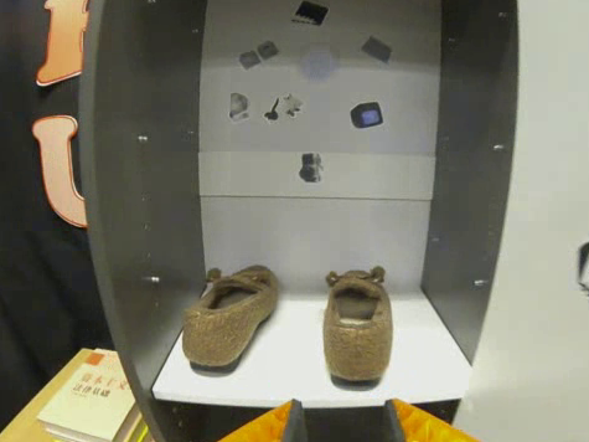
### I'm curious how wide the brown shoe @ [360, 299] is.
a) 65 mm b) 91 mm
a)

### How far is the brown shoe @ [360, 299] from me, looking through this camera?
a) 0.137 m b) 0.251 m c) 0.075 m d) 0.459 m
d)

